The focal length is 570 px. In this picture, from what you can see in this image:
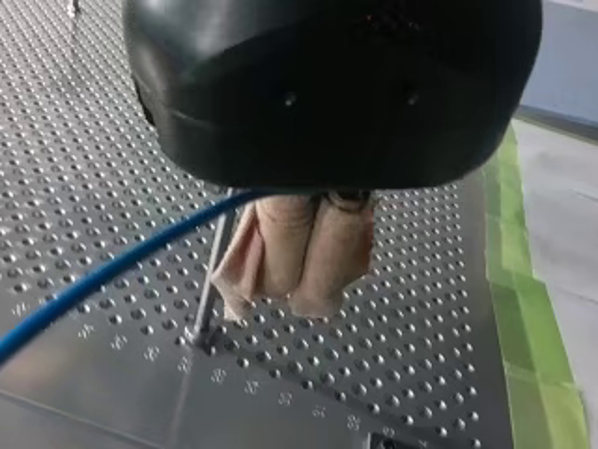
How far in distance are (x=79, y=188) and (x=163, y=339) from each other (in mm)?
163

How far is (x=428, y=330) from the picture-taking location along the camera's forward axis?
1.292 feet

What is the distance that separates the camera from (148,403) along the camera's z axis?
287mm

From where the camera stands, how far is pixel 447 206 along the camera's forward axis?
553 millimetres

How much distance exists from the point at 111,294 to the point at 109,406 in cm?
8.2

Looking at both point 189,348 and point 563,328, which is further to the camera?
point 563,328

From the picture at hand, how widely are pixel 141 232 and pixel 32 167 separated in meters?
0.109

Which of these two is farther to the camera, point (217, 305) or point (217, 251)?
point (217, 305)

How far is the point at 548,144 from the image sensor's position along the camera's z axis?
0.775 m

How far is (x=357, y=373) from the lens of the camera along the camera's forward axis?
0.344 metres

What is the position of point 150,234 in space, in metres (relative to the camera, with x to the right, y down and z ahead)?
(-0.107, 0.007, 0.402)

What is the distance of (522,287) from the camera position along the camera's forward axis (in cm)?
47.0

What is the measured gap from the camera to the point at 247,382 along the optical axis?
0.316 m

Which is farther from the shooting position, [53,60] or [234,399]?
[53,60]

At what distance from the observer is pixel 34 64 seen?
0.581 metres

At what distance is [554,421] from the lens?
355 mm

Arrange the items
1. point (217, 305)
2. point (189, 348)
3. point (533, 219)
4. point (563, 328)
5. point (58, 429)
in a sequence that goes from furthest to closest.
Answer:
point (533, 219), point (563, 328), point (217, 305), point (189, 348), point (58, 429)

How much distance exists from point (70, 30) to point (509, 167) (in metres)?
0.543

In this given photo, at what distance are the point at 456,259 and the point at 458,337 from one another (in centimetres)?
9.9

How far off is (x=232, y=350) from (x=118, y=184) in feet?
0.603

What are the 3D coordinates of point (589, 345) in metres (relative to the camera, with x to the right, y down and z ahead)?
(0.214, 0.089, 0.431)

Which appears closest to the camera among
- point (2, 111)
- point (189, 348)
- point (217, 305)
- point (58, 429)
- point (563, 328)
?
point (58, 429)

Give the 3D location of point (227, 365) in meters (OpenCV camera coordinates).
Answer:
(-0.041, 0.081, 0.321)
